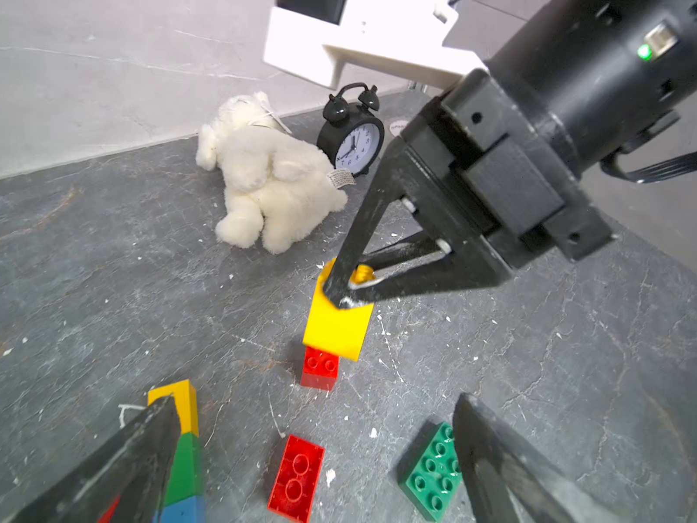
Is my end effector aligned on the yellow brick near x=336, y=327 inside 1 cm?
no
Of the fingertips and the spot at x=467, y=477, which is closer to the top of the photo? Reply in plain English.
The fingertips are nearer the top of the photo than the spot at x=467, y=477.
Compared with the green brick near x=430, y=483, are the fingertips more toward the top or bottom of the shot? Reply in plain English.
The fingertips are nearer the top of the shot than the green brick near x=430, y=483.
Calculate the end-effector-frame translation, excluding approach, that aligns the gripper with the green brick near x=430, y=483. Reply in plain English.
You point straight at the green brick near x=430, y=483 after moving 9.3 cm right and 17.6 cm down.
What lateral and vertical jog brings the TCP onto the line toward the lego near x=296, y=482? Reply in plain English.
The alignment correction needed for the lego near x=296, y=482 in the gripper's own frame is 1.4 cm left and 16.7 cm down.
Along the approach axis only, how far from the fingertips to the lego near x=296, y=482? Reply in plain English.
Ignoring sideways offset, the lego near x=296, y=482 is ahead of the fingertips along the gripper's axis by 6.5 cm.
